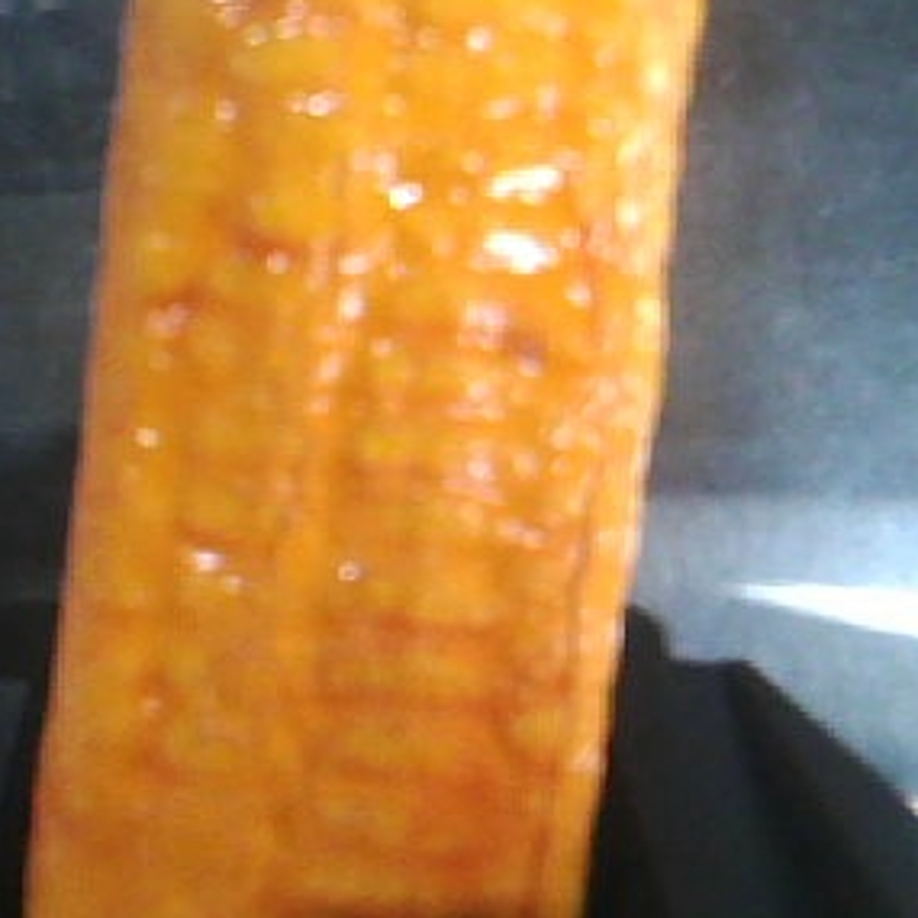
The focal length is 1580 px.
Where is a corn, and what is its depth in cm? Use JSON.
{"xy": [375, 407], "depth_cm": 8.8}
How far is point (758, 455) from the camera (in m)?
0.128
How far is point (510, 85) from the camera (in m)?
0.088
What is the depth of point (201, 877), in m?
0.088
